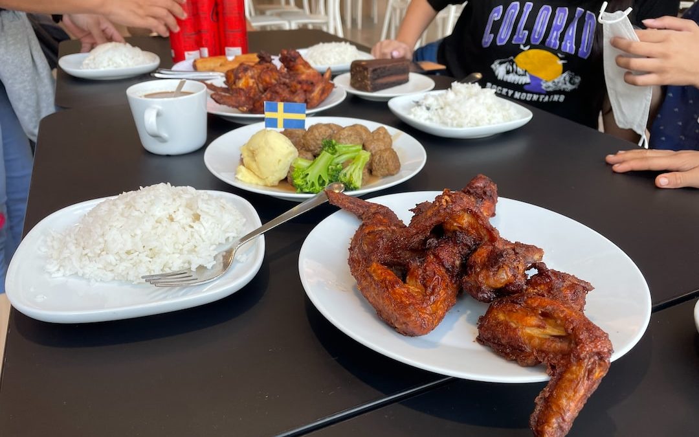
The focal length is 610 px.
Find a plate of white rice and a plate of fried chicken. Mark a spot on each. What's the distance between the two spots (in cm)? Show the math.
Plate of white rice: at (127, 251), depth ≈ 48.9 cm
Plate of fried chicken: at (477, 290), depth ≈ 43.8 cm
Gap in the image plane ≈ 27.2 cm
Depth gap = 48.9 − 43.8 = 5.1 cm
Total distance = √(gap in the image plane² + depth gap²) = √(27.2² + 5.1²) = 27.7 cm
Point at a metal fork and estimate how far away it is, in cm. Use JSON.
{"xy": [230, 252], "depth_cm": 50.2}
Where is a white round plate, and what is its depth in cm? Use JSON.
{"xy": [461, 320], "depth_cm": 45.1}
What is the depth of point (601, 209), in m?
0.65
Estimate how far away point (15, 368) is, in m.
0.42
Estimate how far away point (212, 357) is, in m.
0.44
